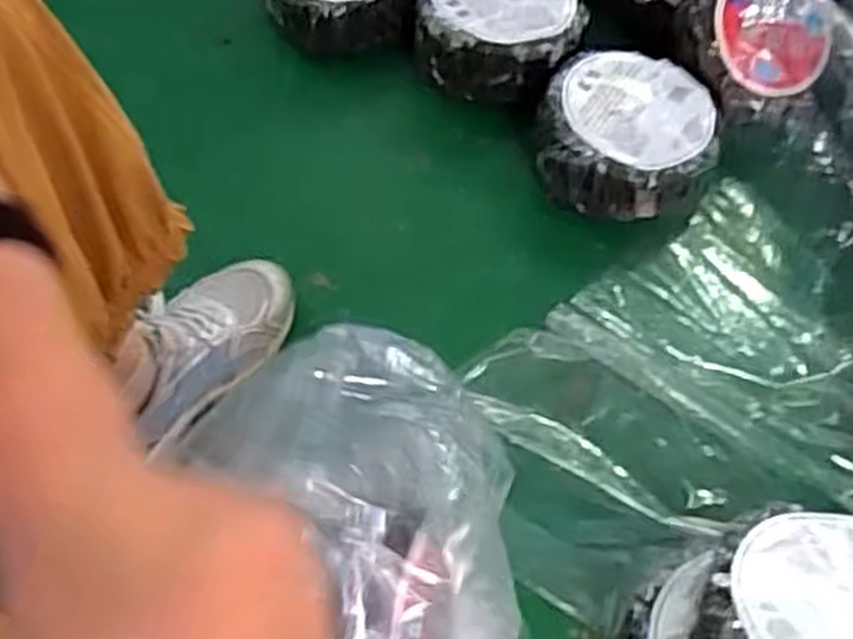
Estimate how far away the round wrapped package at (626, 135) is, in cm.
95.9
